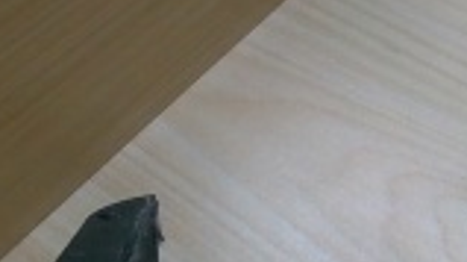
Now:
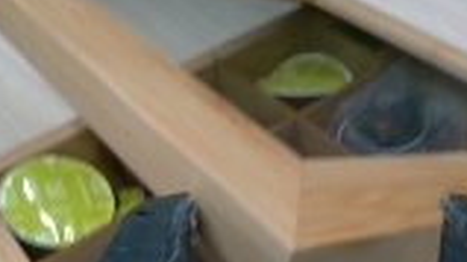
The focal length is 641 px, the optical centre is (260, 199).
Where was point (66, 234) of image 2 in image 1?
out of view
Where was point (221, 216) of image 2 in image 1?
moved
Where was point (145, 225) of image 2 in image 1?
on the gripper
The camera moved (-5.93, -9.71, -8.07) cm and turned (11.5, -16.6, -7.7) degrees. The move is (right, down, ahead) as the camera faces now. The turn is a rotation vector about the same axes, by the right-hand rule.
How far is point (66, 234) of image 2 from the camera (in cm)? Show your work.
Same point in image 1: out of view, so can't triangulate
Depth ≈ 28.8 cm
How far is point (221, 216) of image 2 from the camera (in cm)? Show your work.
Same point in image 1: it moved, so can't triangulate
Depth ≈ 11.7 cm
